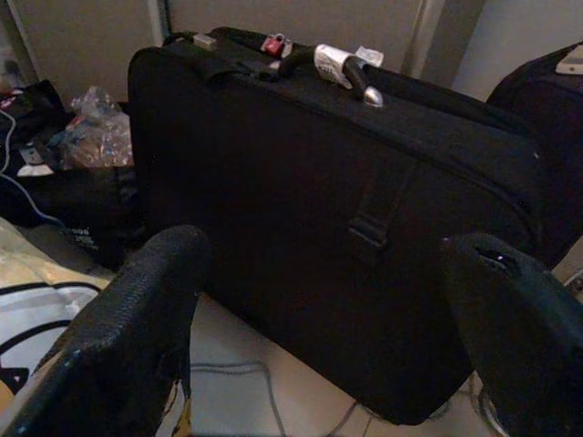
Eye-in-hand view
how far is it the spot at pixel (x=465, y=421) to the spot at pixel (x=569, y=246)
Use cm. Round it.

44

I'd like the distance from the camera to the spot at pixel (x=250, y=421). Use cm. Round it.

78

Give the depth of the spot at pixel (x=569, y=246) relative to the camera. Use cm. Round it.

65

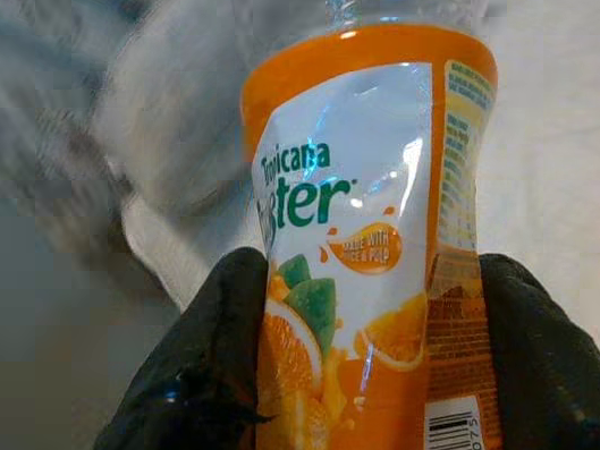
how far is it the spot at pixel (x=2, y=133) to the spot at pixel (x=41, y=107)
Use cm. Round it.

5

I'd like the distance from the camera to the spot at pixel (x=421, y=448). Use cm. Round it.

7

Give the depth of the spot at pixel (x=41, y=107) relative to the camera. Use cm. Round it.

57

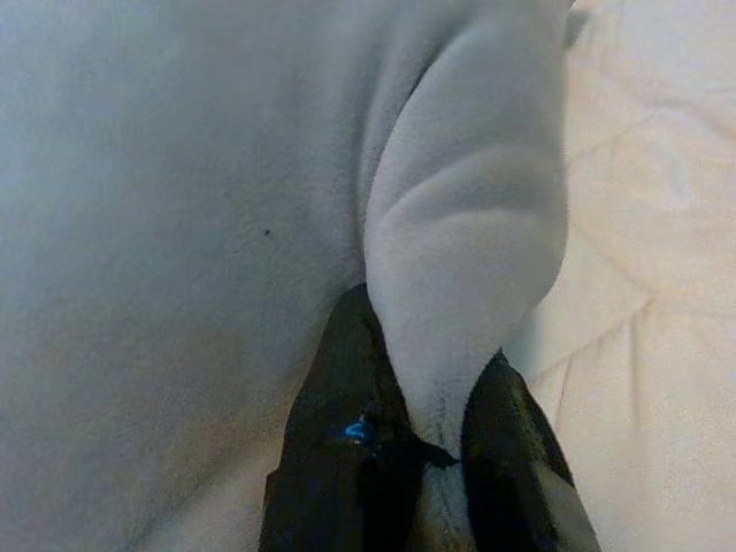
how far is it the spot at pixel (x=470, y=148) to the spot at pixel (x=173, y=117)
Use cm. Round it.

6

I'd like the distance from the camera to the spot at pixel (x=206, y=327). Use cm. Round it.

8

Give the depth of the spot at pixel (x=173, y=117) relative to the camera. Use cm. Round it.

9

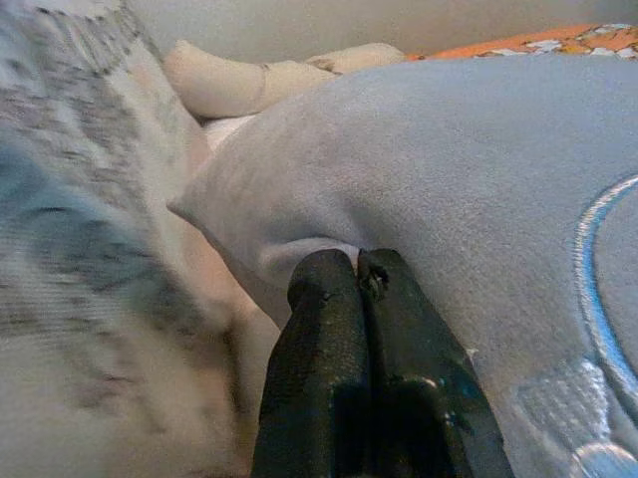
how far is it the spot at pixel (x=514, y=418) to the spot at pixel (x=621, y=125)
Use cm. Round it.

7

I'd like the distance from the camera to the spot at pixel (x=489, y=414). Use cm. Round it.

6

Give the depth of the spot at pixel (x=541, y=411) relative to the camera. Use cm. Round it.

7

